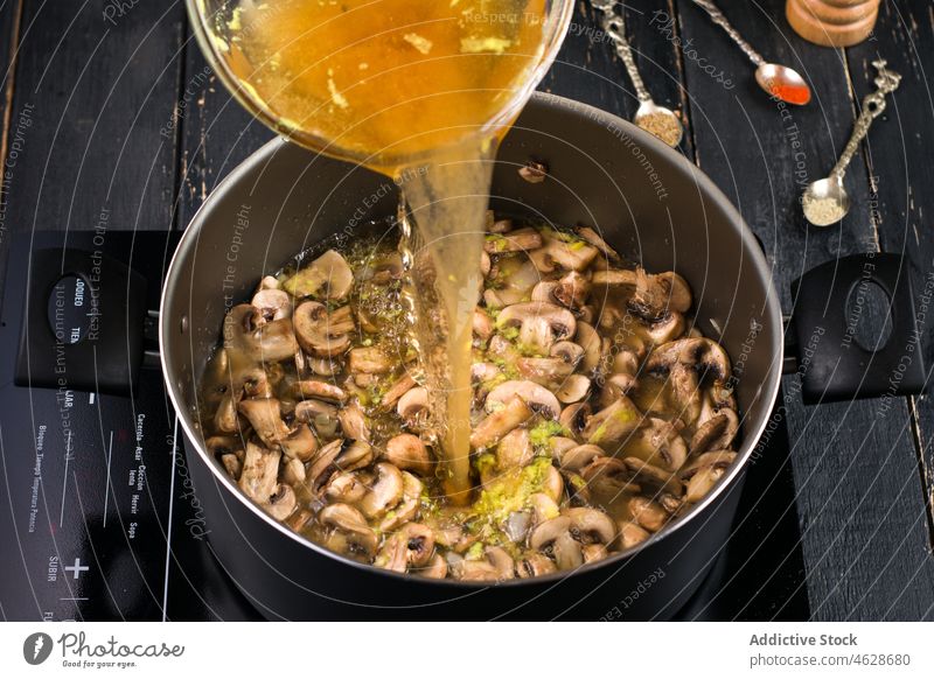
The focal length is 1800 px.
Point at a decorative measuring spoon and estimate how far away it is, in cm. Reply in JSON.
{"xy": [831, 188], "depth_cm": 83.5}
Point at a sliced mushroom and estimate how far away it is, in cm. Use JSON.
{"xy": [649, 291], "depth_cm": 76.3}
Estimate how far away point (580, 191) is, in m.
0.775
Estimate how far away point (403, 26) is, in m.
0.651
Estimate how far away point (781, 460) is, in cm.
75.3
